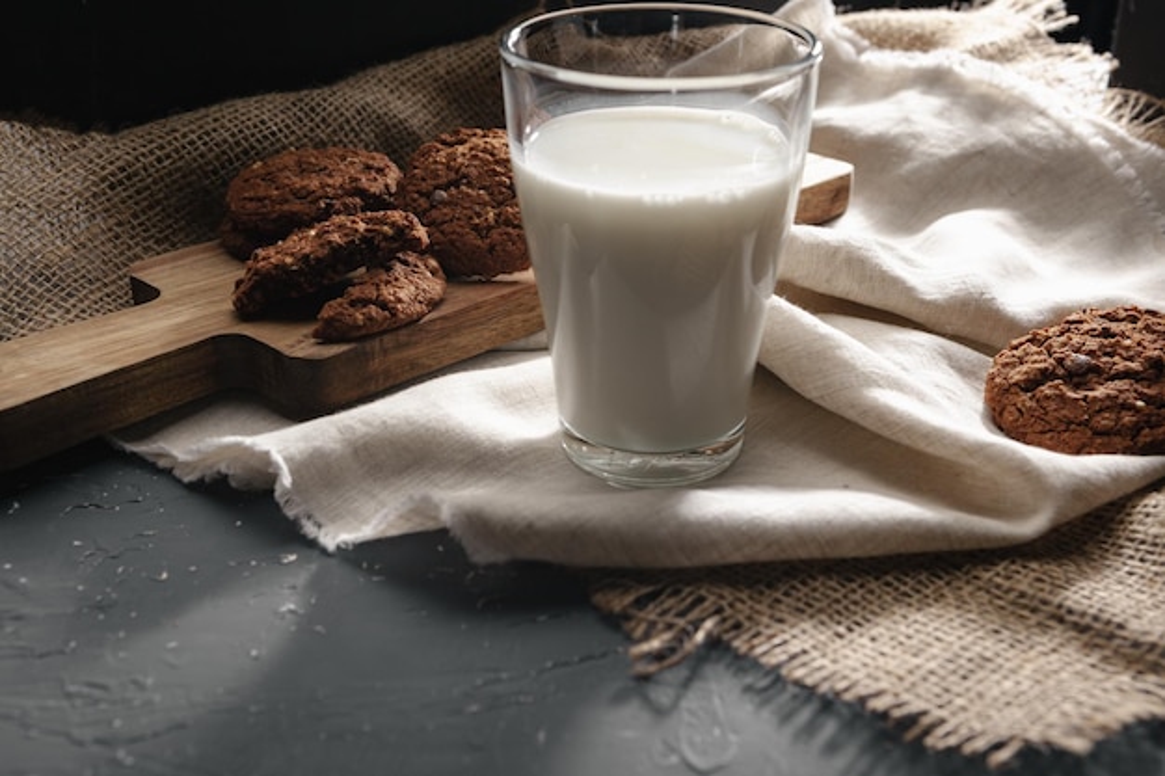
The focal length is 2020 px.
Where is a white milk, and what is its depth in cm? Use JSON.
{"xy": [656, 267], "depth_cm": 53.2}
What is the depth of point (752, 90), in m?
0.525
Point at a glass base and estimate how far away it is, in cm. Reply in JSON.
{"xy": [654, 462], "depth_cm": 56.2}
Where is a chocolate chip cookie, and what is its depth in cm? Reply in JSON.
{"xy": [324, 257], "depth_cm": 61.0}
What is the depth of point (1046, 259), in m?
0.708
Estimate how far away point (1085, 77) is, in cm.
80.8
